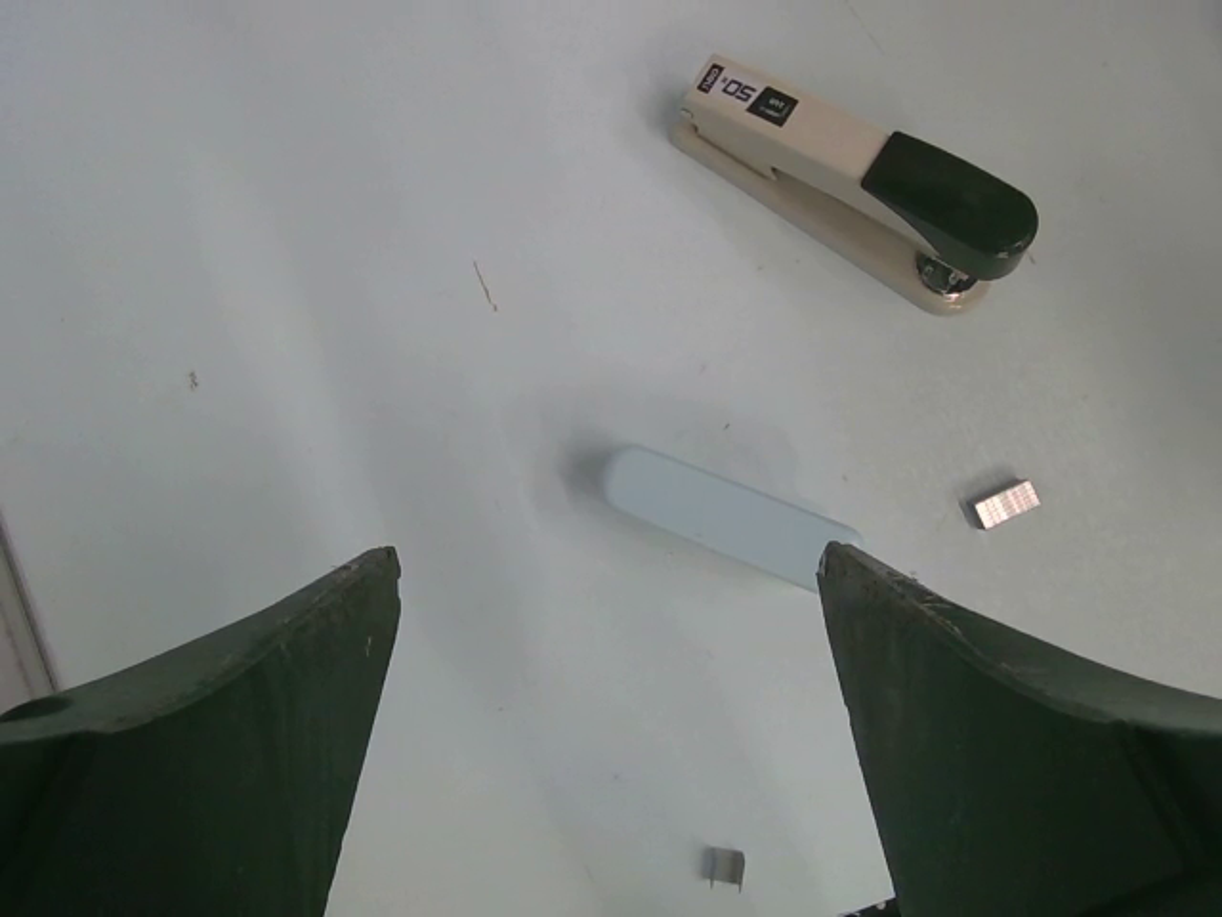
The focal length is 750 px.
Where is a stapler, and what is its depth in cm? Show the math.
Pixel: (909, 211)
Edges: (687, 91), (1011, 271)
Span in pixels = √((1011 − 687)² + (271 − 91)²) = 371 px
Real span ≈ 14.5 cm
Distance = focal length × real span / span in pixels = 750 × 14.5 / 371 = 29.3 cm
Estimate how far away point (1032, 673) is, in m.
0.086
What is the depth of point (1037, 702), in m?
0.076
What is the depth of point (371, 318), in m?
0.328
